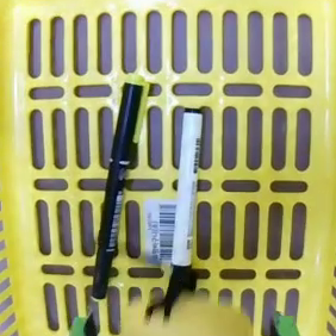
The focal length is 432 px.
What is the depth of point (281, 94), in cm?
23.1
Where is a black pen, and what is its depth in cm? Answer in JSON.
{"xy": [116, 193], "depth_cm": 23.5}
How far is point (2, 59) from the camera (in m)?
0.227
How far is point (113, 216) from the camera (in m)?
0.238
